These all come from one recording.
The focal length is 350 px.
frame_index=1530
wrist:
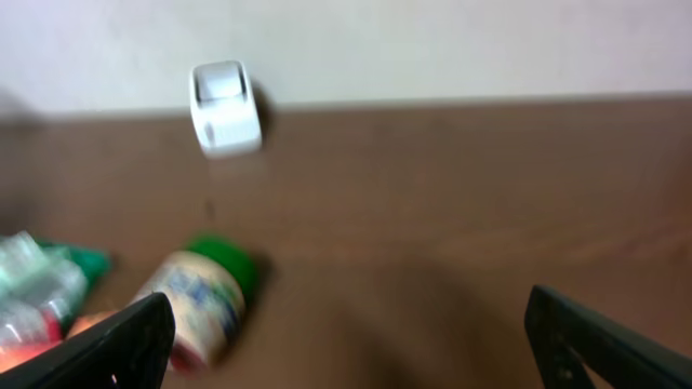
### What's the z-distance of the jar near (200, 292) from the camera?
24.5 centimetres

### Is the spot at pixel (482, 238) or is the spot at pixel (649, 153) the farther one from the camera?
The spot at pixel (649, 153)

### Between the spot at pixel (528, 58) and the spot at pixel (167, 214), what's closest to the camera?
The spot at pixel (167, 214)

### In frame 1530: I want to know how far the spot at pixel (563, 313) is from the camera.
7.9 centimetres

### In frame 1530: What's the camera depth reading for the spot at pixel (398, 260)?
33.1 centimetres

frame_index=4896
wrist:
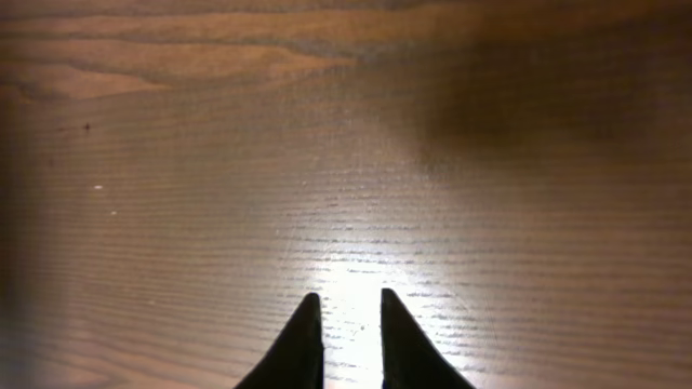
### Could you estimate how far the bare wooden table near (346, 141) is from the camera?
16.4 centimetres

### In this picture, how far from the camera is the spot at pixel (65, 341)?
23.4 centimetres

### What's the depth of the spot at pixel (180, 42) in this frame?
17.8 centimetres

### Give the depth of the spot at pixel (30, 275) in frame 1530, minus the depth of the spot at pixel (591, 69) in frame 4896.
17.7 centimetres

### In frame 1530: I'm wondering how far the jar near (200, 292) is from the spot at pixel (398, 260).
17.5 centimetres

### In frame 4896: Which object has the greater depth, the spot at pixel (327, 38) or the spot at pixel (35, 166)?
The spot at pixel (35, 166)

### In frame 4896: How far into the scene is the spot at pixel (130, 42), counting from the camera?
18.5 centimetres

